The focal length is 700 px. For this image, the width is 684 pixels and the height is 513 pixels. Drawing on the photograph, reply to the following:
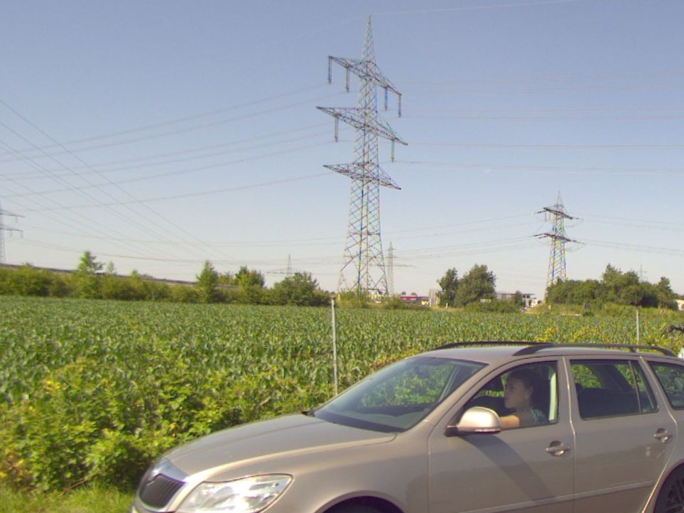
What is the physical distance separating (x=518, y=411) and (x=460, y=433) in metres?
0.44

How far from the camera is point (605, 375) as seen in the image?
4.96 m

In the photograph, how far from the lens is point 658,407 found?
15.1 feet

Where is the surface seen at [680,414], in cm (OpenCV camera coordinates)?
(243, 108, 463)

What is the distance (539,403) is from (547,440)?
8.9 inches

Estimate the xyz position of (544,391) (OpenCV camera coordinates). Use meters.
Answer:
(1.28, 0.81, 4.22)

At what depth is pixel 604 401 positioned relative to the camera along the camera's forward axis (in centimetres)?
476

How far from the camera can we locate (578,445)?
4201 millimetres

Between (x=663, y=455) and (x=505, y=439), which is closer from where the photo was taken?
(x=505, y=439)

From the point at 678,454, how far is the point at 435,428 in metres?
1.92

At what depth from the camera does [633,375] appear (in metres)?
4.55

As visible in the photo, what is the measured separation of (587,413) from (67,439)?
5026mm

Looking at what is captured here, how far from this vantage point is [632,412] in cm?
445

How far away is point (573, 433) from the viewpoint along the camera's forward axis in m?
4.17

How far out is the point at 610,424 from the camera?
4328 mm

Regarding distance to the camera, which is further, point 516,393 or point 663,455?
point 516,393

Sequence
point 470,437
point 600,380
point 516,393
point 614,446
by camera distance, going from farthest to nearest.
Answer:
point 516,393 → point 600,380 → point 614,446 → point 470,437

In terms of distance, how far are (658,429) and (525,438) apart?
3.78 feet

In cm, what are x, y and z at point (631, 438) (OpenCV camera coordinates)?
(193, 116, 434)

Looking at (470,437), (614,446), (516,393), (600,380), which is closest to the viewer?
(470,437)

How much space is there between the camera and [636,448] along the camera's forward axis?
4322 millimetres

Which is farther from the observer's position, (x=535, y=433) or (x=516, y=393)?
(x=516, y=393)

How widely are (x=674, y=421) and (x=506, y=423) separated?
1444 millimetres
